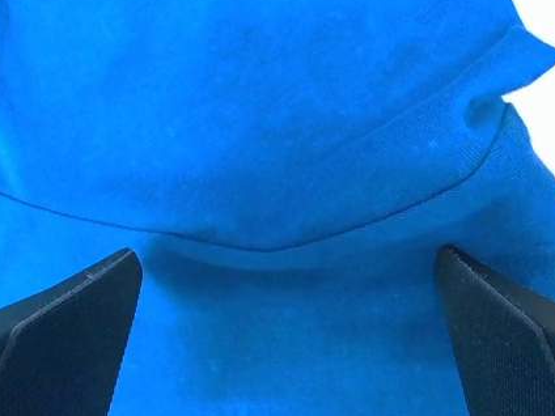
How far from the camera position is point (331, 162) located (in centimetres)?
14.5

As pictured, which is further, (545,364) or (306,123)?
(306,123)

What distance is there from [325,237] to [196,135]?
48 millimetres

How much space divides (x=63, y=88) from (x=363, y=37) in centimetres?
9.0

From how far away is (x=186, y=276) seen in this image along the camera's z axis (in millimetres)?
163

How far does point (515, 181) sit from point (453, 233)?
2.1cm

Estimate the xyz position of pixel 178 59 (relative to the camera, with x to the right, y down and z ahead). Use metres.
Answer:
(-0.028, -0.043, 0.148)

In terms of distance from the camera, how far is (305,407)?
162 millimetres

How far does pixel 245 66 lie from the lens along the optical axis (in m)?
0.145

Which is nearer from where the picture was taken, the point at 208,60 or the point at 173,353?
the point at 208,60

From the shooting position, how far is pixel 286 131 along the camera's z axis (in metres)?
0.146

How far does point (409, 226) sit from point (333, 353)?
45 mm

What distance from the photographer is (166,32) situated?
0.481 ft

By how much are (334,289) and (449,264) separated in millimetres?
34

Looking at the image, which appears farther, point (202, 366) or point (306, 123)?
point (202, 366)

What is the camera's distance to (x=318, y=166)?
0.478 feet

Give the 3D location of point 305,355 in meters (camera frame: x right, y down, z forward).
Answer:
(0.009, 0.045, 0.157)

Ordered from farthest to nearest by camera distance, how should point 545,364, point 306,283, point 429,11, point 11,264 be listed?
point 11,264 → point 306,283 → point 429,11 → point 545,364

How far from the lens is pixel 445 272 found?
0.139 metres

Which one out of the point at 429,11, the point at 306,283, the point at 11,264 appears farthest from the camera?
the point at 11,264

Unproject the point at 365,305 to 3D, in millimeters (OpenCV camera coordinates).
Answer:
(26, 28, 150)

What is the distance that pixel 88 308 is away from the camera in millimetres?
118

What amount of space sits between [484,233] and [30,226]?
0.142m
